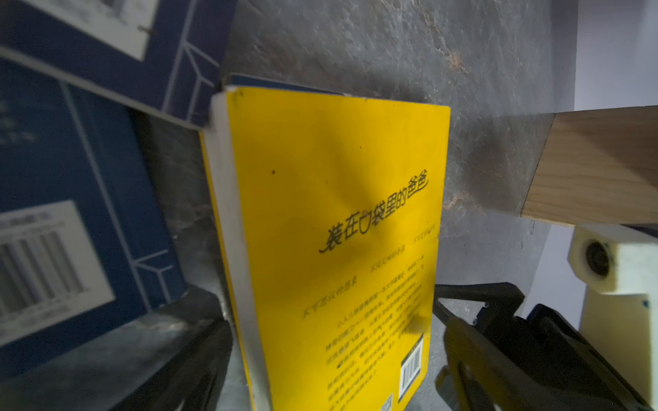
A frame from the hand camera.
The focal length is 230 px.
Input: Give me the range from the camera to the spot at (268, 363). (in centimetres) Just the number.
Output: 8.1
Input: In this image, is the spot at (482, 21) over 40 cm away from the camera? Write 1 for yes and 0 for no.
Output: 0
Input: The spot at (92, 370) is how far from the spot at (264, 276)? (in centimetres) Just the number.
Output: 6.6
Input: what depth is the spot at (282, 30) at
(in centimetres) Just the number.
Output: 9.5
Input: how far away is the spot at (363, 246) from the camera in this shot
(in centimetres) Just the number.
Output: 10.7
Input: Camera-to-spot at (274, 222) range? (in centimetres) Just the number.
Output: 7.2
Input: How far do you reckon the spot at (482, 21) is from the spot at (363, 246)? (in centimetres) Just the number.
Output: 21.5
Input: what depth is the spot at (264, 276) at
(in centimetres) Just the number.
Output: 7.4
